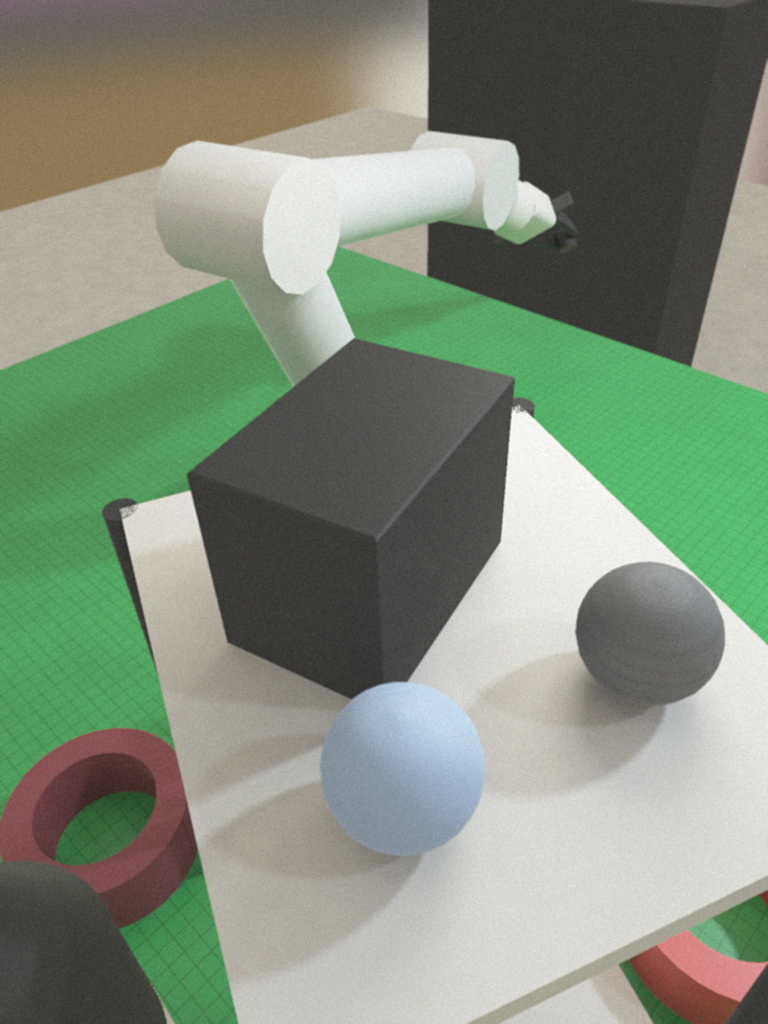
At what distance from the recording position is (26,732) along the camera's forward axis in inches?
23.25

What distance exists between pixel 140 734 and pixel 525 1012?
290mm

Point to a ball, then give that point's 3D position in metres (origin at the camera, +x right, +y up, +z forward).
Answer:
(650, 633), at (0.073, -0.033, 0.215)

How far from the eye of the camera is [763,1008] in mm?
305

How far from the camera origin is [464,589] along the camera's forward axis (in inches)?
10.83

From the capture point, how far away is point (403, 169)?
2.049ft

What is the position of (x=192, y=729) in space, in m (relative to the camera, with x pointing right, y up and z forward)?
(-0.059, -0.067, 0.240)

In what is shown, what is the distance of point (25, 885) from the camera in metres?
0.238

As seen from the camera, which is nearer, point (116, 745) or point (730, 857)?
point (730, 857)

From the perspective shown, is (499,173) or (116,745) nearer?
(116,745)

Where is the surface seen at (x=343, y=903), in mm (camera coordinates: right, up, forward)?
(-10, -99, 198)

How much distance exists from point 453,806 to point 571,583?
4.63 inches

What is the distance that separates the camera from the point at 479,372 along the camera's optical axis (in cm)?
25.6

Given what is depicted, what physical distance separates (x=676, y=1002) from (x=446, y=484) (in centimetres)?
37.0

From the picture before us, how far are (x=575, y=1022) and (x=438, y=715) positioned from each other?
0.335 meters

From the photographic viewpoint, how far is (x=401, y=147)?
4.966 meters

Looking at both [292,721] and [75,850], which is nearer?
[292,721]

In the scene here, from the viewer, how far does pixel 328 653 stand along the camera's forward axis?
9.31 inches
